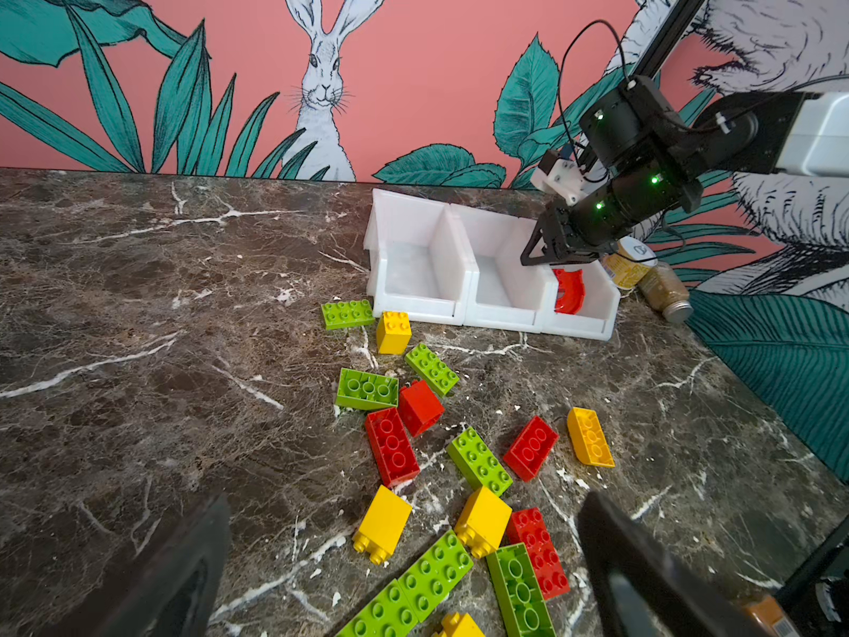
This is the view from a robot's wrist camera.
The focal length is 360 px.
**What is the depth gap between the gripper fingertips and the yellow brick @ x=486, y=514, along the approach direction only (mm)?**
146 millimetres along the approach axis.

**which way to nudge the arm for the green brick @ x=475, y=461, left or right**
I'd say right.

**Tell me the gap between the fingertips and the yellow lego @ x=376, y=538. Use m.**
About 0.225 metres.

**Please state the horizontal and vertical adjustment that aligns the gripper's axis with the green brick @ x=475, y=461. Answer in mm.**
To center the green brick @ x=475, y=461 on the tool axis, the gripper moves 80 millimetres to the right and 206 millimetres down.

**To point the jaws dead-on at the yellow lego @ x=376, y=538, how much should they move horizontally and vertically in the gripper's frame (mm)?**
The alignment correction needed for the yellow lego @ x=376, y=538 in the gripper's own frame is 16 millimetres to the left and 193 millimetres down.

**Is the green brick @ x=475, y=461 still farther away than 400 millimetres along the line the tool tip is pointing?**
no

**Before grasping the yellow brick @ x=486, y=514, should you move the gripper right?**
yes

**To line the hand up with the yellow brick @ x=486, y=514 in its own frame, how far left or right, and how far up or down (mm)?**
Move the gripper 80 millimetres to the right and 211 millimetres down.

